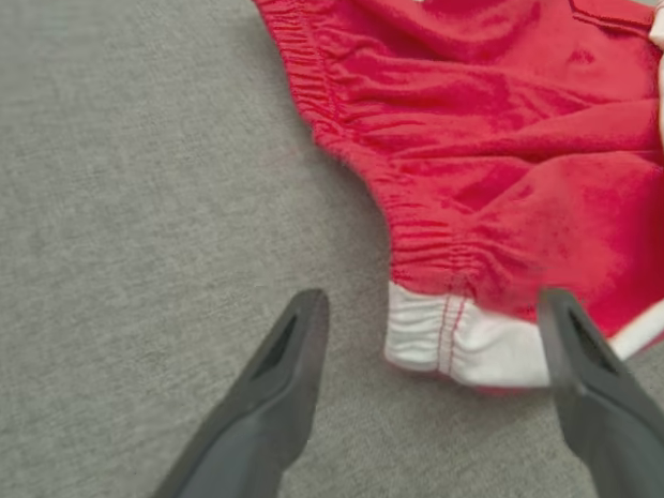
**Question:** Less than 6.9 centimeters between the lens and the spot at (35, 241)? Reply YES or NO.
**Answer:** NO

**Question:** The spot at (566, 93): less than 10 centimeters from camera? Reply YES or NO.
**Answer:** NO

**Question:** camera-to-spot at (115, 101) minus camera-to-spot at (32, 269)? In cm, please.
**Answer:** 4.6 centimeters

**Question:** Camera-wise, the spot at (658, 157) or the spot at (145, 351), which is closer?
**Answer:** the spot at (145, 351)

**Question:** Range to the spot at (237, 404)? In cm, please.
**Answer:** 7.9 centimeters

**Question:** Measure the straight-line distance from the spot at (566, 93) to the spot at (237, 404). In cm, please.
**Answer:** 17.6 centimeters

